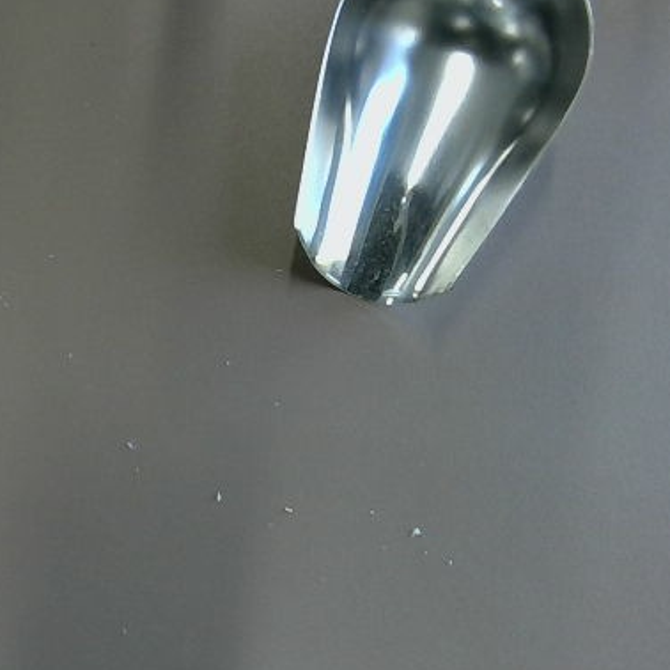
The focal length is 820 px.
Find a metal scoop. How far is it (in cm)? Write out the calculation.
Location: (461, 38)
Endpoints: (325, 55), (536, 160)
Span in the image = sqrt((536 - 325)**2 + (160 - 55)**2) = 236 px
True span ~ 9.1 cm
Depth = focal length * true span / span in the image = 820 * 9.1 / 236 = 31.6 cm
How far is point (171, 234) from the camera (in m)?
0.350
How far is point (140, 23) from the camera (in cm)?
36.1
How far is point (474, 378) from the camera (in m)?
0.333
